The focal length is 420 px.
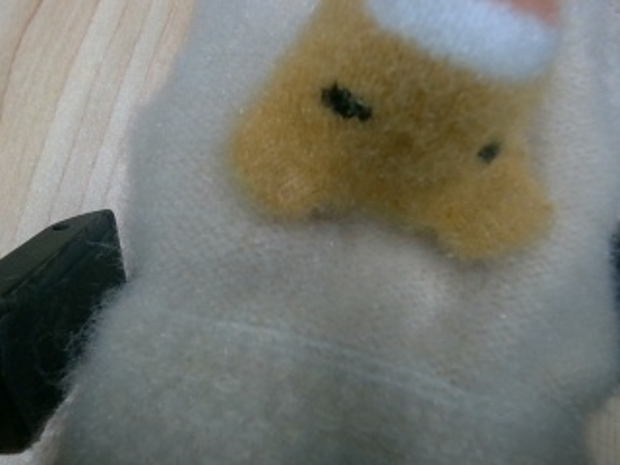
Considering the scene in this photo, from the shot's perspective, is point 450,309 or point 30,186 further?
point 30,186

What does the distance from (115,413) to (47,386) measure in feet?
0.086

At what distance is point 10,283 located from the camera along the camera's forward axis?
0.060m

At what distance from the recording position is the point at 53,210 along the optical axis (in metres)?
0.097

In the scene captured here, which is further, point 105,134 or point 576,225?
point 105,134

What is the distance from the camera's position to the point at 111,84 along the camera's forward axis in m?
0.107

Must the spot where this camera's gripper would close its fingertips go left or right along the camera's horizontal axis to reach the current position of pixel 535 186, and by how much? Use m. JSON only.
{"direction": "right", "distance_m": 0.019}

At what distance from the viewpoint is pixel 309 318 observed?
4.8 cm

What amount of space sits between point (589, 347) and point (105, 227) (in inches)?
3.28

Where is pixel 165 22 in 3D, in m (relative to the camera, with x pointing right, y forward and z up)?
(-0.039, 0.113, 0.057)

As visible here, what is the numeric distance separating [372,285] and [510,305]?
0.054ft

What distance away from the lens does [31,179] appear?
3.90 inches

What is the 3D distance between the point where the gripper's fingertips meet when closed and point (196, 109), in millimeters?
63

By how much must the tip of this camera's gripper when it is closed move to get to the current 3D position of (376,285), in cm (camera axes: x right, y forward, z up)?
(0.0, -6.4, 0.0)

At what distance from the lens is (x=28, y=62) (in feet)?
0.355

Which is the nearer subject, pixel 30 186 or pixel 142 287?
pixel 142 287

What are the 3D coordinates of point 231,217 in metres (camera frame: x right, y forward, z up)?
(-0.009, 0.050, 0.002)

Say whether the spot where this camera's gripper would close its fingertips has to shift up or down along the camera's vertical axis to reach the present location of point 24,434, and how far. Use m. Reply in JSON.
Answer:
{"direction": "down", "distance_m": 0.022}

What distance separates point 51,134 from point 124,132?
0.061 ft

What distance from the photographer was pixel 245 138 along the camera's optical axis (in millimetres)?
52

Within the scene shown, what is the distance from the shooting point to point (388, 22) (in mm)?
42

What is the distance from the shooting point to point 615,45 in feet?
0.376

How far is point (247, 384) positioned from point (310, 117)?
31 millimetres

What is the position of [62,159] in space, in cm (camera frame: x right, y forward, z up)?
(-6.0, 10.1, 1.8)
